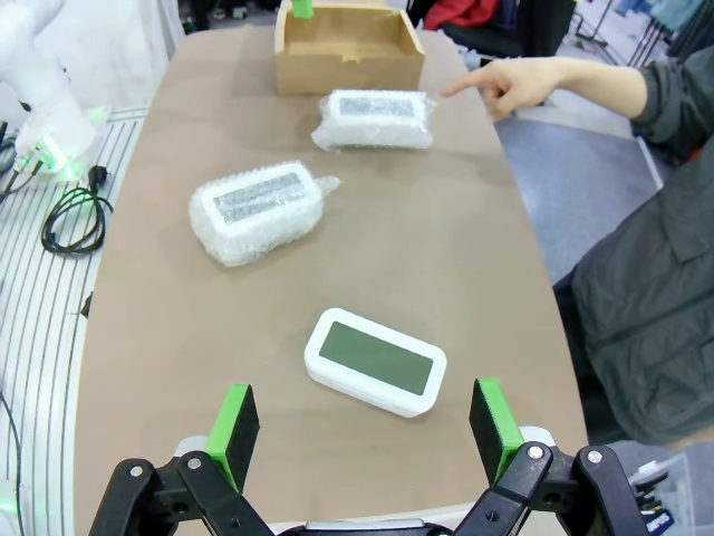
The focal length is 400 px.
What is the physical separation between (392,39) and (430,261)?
0.516 meters

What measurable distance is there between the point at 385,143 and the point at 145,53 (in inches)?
63.14

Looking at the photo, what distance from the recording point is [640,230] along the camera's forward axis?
0.496 meters

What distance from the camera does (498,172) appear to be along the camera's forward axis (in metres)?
0.594

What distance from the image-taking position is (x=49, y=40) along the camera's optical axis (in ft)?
4.077

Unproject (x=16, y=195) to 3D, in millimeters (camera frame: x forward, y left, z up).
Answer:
(653, 748, 175)

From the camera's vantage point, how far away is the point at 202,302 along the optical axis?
45.1cm

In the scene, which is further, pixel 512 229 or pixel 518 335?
pixel 512 229

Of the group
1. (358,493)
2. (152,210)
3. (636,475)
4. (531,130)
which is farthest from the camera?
(531,130)

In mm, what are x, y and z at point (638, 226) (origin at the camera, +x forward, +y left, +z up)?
(503, -421, 74)

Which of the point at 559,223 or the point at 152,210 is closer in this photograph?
the point at 152,210

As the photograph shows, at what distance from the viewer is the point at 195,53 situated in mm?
695

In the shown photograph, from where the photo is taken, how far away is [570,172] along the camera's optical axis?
77.93 inches

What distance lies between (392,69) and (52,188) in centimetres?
71.4

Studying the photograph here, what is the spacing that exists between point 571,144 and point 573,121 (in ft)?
0.893

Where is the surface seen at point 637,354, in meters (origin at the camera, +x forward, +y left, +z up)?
(0.489, -0.411, -0.115)

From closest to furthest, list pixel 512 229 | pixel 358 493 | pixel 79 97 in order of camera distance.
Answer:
pixel 358 493
pixel 512 229
pixel 79 97

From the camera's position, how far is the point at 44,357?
51.5 cm

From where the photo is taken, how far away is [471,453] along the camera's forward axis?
393mm

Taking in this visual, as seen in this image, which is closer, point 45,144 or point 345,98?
point 345,98

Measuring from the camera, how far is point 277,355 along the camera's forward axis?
43.0 centimetres

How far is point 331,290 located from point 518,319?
0.232m

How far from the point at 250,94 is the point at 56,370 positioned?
1.845 ft
